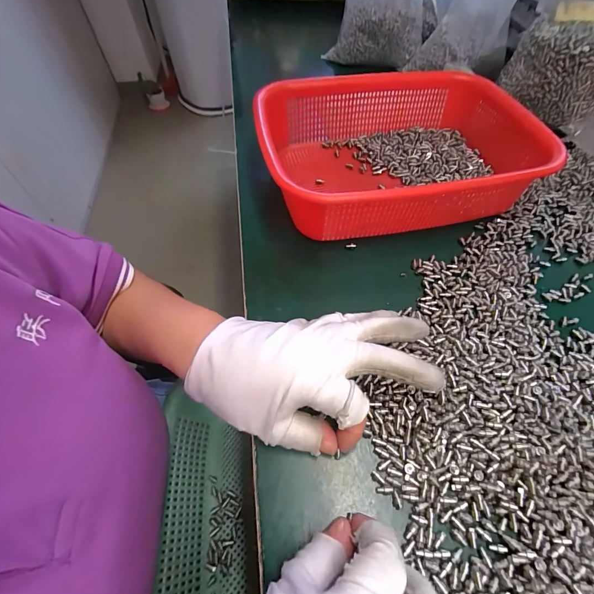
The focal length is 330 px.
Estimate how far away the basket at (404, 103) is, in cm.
36.8
